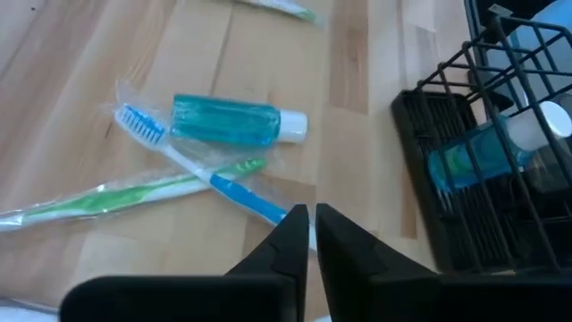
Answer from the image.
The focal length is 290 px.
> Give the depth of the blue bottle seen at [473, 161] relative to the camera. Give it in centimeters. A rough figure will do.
19 centimeters
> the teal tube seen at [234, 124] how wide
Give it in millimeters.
30 millimeters
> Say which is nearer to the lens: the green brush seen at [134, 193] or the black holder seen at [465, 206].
The green brush
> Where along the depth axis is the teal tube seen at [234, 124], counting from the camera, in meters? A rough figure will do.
0.19 meters
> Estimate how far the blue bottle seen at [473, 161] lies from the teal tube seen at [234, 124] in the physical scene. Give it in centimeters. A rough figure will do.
16 centimeters
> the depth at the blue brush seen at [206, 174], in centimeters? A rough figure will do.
18 centimeters
